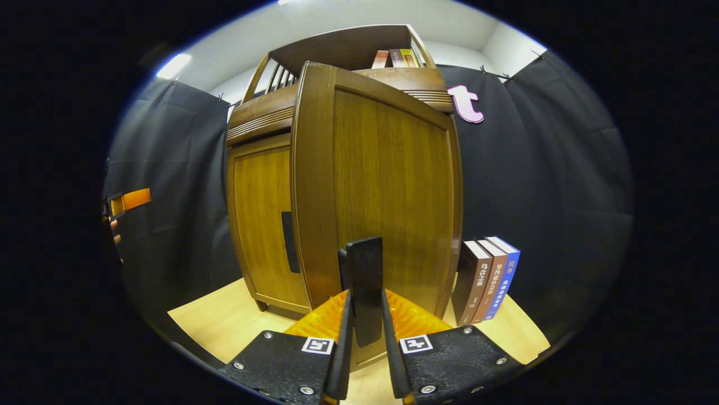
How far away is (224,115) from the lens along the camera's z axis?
3.095 feet

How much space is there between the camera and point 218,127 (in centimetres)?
89.3

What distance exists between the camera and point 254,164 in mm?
373

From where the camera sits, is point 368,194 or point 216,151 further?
point 216,151

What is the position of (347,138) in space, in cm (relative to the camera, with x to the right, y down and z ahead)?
(-1.2, -7.3, 15.8)

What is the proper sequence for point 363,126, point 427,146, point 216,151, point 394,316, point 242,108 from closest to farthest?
point 394,316 < point 363,126 < point 427,146 < point 242,108 < point 216,151

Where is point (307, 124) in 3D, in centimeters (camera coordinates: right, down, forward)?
(-4.4, -7.7, 13.0)

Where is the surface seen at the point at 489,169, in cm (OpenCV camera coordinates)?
(60.8, -20.1, 67.4)

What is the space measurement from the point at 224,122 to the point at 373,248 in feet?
5.106

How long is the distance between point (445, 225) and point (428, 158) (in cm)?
13.2

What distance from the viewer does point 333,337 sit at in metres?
0.076

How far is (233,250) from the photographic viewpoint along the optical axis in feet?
3.019

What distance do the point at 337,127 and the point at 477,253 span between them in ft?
1.460

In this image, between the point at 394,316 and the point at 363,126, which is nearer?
the point at 394,316

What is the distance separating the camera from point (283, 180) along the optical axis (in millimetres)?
361

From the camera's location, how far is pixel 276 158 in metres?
0.358

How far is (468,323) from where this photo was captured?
35.5 cm

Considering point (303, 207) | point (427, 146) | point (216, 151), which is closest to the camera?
point (303, 207)

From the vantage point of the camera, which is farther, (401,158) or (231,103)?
(231,103)

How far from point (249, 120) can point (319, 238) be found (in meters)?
0.444

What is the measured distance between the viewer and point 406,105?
7.93 inches

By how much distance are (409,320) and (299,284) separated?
0.371 m

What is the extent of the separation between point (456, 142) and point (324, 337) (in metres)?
0.366
